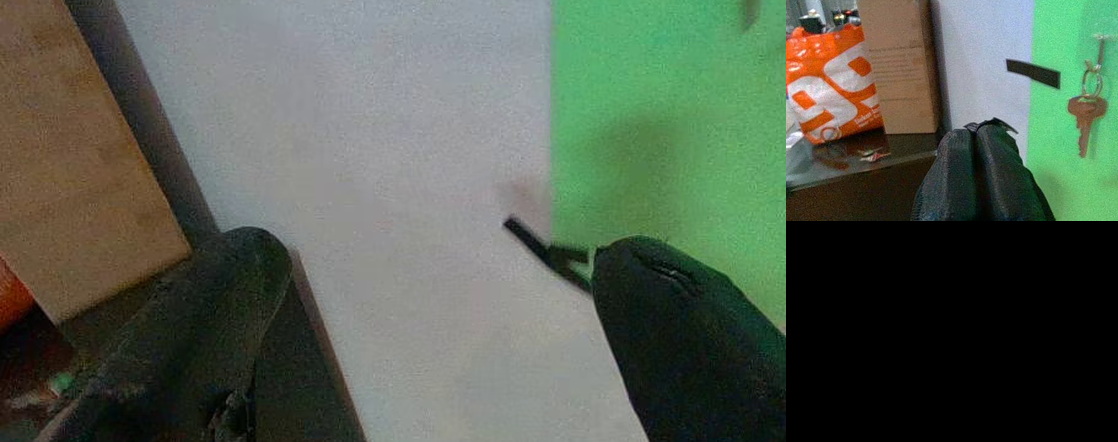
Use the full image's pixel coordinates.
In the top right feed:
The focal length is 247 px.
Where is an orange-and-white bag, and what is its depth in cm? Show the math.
Position in the image: (825, 90)
Edges: (814, 34), (838, 138)
Size in pixels = sqrt((838 - 814)^2 + (138 - 34)^2) = 107 px
Actual size: about 31.2 cm
Depth = focal length * actual size / size in pixels = 247 * 31.2 / 107 = 72.0 cm
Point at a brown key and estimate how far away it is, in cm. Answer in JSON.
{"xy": [1086, 115], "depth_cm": 20.1}
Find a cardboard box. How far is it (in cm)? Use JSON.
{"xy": [899, 59], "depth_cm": 68.6}
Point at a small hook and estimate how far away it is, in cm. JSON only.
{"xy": [1101, 40], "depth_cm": 18.2}
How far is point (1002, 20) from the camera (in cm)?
33.2
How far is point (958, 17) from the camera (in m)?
0.53
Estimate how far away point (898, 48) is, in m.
0.68
